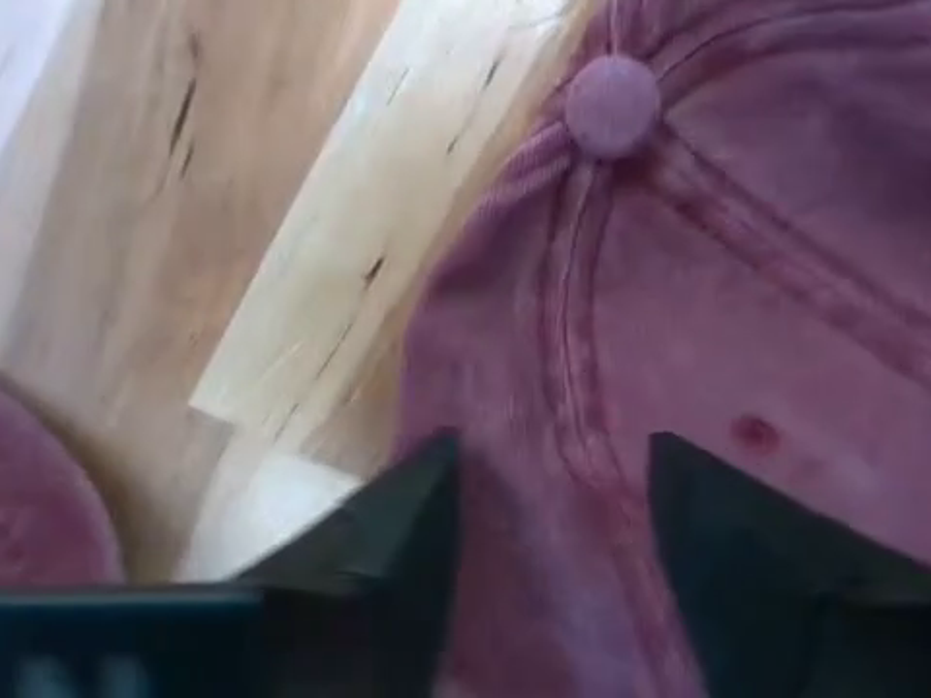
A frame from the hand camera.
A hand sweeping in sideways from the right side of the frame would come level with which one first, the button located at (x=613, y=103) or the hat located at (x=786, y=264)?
The hat
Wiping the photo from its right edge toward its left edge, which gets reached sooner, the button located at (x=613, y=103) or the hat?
The hat
